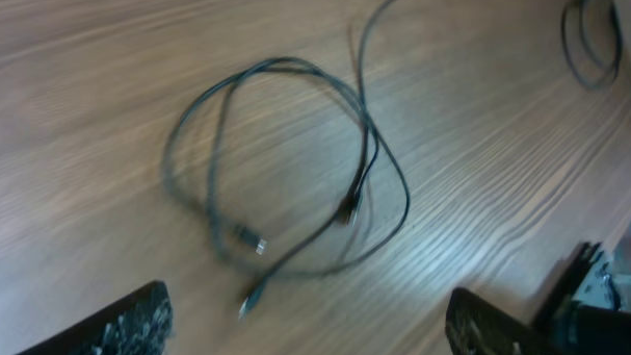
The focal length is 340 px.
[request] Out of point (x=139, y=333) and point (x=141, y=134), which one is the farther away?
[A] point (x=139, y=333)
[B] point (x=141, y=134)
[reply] [B]
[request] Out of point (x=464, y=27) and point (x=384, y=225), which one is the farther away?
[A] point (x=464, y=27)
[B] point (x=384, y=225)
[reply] [A]
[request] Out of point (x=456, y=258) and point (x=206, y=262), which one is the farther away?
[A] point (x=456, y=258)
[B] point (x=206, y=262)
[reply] [A]
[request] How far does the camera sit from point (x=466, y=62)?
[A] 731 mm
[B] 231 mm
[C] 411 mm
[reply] [C]
